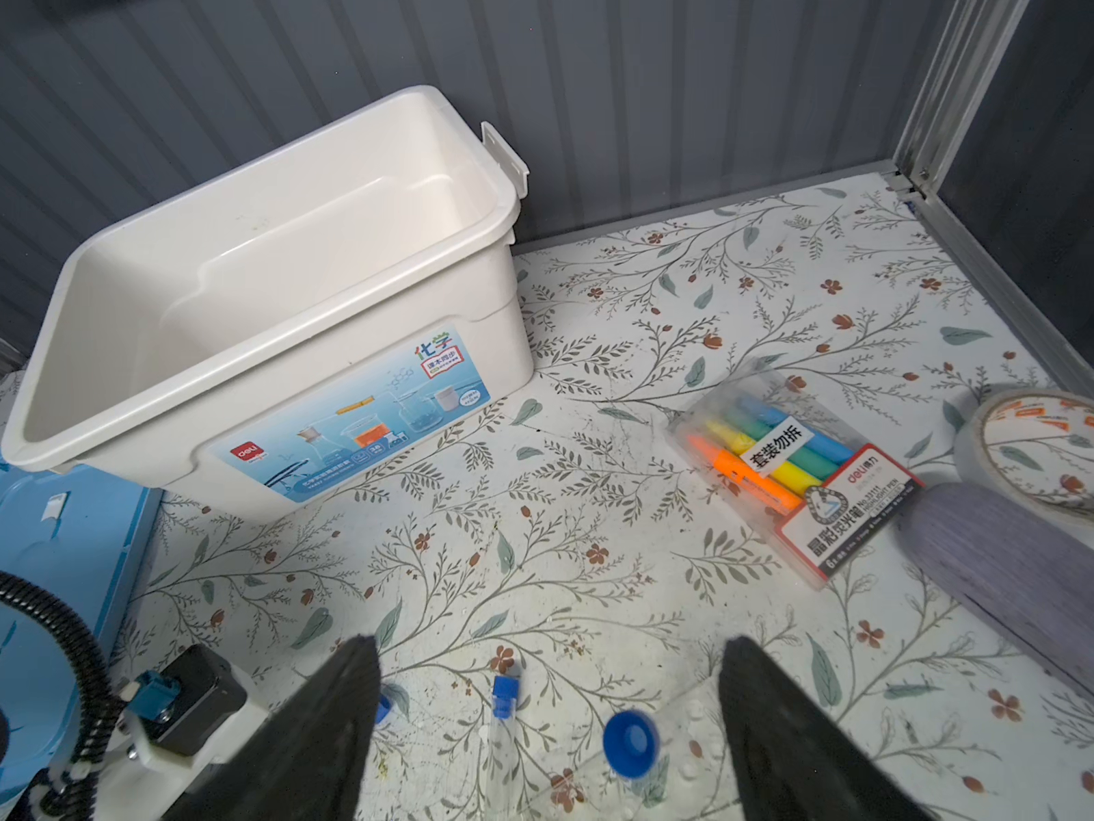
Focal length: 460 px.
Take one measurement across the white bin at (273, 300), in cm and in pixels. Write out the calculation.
Actual span ≈ 26.6 cm
Edge pixels: (205, 184), (346, 486)
Span in the image = √((346 - 205)² + (486 - 184)²) = 333 px
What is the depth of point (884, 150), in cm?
50.8
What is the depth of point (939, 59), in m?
0.44
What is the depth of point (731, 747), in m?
0.10
